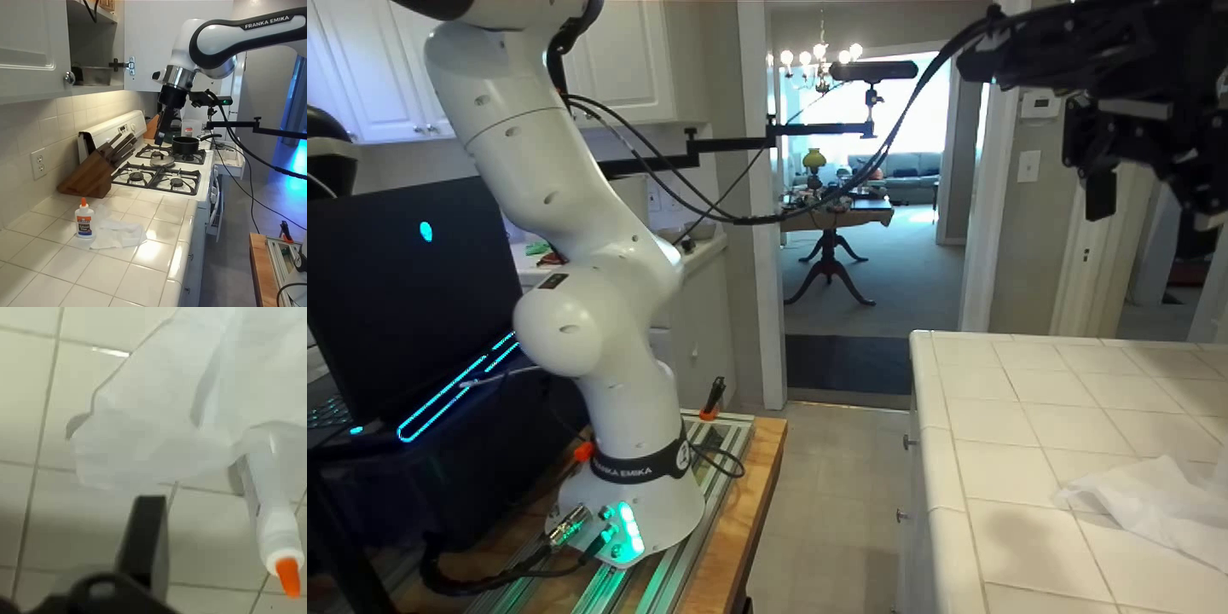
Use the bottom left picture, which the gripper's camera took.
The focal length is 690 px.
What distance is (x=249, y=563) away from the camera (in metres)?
0.630

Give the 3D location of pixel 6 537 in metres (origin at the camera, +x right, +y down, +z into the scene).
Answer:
(-0.120, 0.062, 0.584)

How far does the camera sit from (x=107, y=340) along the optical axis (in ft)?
1.566

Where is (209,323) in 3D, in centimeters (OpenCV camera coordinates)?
(3.9, -9.5, 47.0)

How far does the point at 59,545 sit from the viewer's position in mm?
595

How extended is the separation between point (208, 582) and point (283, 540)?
20.1 centimetres

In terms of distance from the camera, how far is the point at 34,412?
1.675 ft

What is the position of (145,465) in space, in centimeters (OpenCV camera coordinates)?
(-0.5, 0.4, 54.1)

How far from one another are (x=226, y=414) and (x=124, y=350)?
0.092 metres

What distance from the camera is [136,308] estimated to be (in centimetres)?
46.4

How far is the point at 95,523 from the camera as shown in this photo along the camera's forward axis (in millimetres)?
583

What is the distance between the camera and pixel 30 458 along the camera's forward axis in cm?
53.6

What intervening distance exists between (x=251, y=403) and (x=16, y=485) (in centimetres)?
19.4

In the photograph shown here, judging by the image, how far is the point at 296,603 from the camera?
2.217ft

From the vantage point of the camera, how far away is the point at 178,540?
23.92 inches
